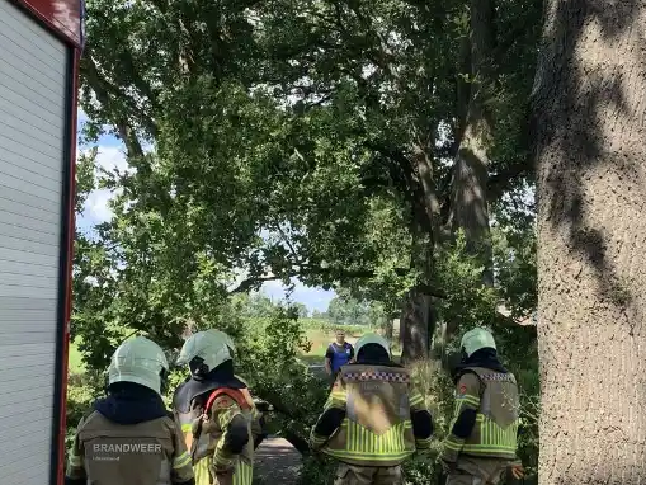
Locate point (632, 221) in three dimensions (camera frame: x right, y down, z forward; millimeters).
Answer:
(1376, -92, 4138)

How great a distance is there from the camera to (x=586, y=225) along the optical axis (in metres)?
4.19

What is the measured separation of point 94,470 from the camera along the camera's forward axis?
177 inches

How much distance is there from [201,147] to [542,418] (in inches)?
251

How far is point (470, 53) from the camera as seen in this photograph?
13585 mm

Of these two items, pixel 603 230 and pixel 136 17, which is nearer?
pixel 603 230

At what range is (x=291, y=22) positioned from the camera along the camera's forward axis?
1575cm

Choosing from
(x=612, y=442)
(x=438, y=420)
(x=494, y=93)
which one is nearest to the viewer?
(x=612, y=442)

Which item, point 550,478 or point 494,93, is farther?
point 494,93

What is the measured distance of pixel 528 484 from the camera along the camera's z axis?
8494mm

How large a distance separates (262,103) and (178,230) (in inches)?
80.7

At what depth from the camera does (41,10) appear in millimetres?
3345

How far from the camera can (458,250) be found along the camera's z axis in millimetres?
10034

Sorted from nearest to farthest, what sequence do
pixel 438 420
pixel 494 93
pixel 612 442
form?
1. pixel 612 442
2. pixel 438 420
3. pixel 494 93

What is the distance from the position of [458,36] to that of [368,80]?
325 centimetres

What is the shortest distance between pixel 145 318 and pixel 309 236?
6.96 feet

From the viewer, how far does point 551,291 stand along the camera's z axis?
14.1 ft

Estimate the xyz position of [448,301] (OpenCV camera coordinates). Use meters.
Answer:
(1.35, 0.64, 10.00)

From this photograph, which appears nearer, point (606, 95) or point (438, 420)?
point (606, 95)

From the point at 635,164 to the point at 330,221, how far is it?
21.1 feet

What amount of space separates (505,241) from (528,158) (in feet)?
13.7

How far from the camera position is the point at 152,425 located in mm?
4501

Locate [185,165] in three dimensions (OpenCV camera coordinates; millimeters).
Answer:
(-1436, -802, 9922)
